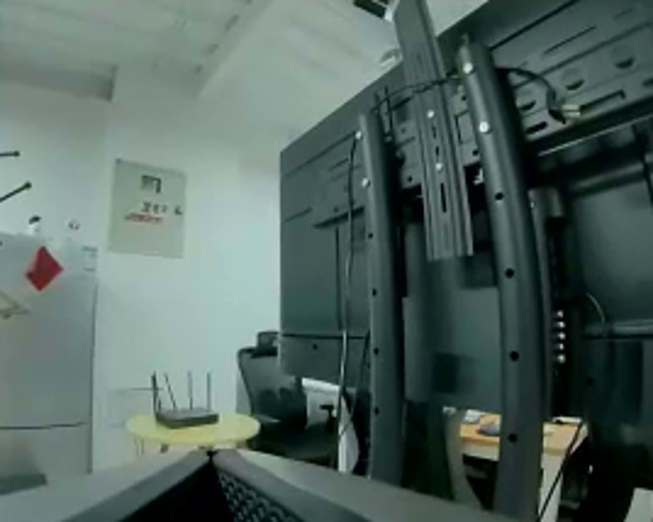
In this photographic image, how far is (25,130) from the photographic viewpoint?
1.666m

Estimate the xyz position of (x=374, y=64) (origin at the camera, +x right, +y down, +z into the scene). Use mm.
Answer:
(382, -1354, 2485)

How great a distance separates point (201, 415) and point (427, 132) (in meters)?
1.384

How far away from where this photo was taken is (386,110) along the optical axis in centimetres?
73.6

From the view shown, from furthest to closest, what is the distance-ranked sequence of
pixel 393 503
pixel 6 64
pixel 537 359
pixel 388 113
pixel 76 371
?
pixel 6 64, pixel 76 371, pixel 388 113, pixel 537 359, pixel 393 503

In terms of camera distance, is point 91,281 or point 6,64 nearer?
point 91,281

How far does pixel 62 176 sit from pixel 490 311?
2238 mm

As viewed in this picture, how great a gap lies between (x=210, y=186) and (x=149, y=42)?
1026mm

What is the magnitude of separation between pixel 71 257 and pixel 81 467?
3.173ft

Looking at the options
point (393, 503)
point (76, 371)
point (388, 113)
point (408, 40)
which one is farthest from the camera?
point (76, 371)

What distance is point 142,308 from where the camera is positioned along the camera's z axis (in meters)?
1.861

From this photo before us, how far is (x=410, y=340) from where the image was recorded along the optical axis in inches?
25.09

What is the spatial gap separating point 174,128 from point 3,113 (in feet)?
3.678

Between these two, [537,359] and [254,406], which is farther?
[254,406]

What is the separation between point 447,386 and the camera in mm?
565

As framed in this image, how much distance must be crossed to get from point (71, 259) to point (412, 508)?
5.588 ft

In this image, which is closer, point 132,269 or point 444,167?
point 444,167

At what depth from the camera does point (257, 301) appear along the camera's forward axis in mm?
2435

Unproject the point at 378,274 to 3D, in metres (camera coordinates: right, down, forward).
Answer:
(0.081, 0.020, 0.579)

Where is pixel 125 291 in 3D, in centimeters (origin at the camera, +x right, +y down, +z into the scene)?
(-109.8, 16.8, 181.1)

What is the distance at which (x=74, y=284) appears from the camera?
1346 mm

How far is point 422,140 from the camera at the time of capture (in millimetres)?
589

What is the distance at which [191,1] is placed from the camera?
1725 millimetres
